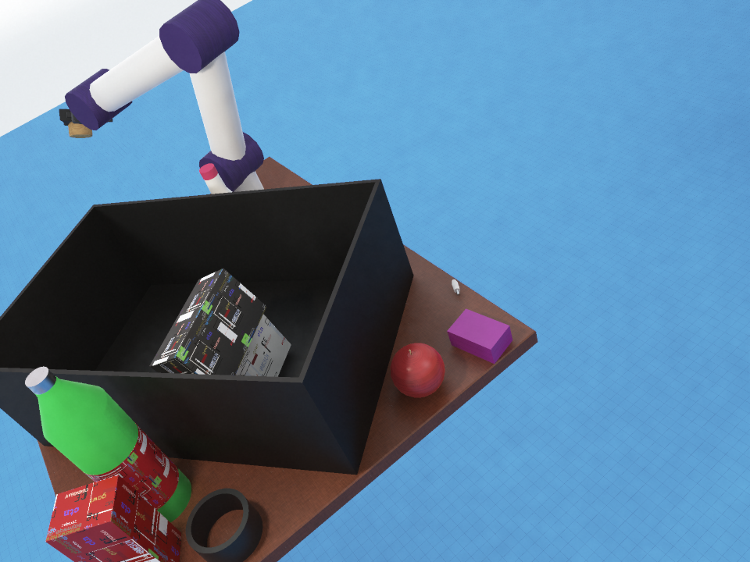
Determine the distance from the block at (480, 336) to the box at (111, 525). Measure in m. The distance is about 0.56 m.
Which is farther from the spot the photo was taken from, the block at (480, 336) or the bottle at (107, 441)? The block, by depth.
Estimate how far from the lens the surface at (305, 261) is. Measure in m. The depth is 1.21 m.
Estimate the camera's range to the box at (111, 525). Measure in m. Its depth is about 0.77 m.
